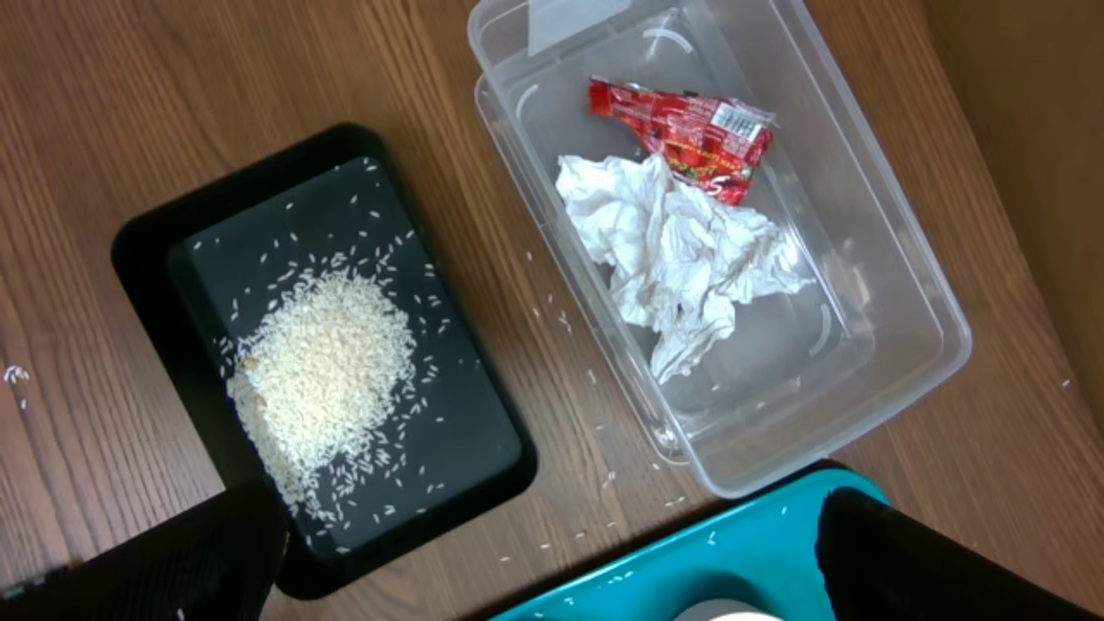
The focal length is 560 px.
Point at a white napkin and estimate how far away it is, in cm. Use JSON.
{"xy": [692, 249], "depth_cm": 37.8}
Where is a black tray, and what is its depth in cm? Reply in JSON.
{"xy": [190, 249], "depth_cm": 39.0}
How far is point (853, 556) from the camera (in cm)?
8.5
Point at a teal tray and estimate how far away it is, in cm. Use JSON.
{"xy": [742, 558], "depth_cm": 41.8}
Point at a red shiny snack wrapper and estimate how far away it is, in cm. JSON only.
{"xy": [711, 135], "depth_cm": 39.1}
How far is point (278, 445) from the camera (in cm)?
38.8
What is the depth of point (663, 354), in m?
0.400
